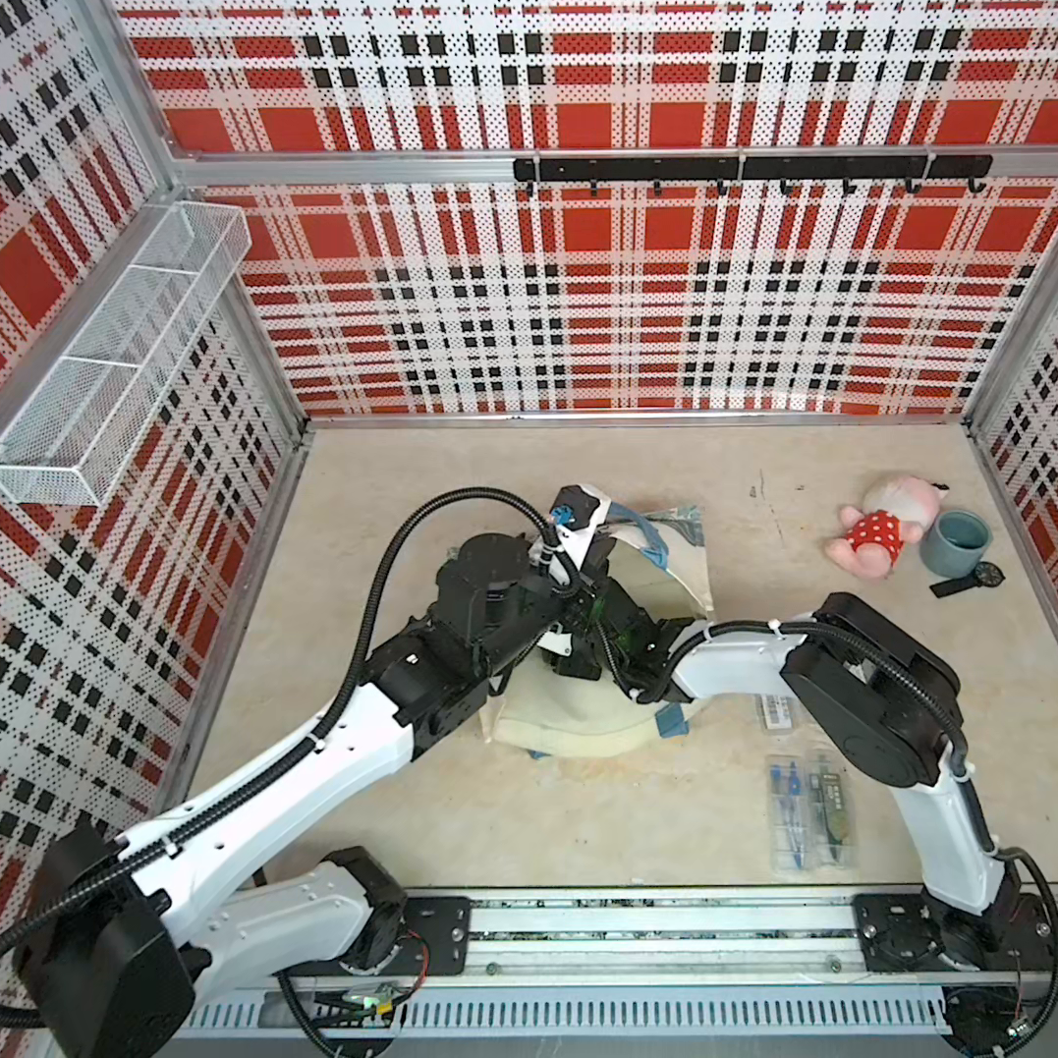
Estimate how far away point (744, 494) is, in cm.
113.3
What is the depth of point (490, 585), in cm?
54.4
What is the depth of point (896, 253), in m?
1.04
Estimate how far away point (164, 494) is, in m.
0.92
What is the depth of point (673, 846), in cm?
80.9
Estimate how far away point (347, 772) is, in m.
0.49
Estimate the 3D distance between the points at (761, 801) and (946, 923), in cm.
22.6
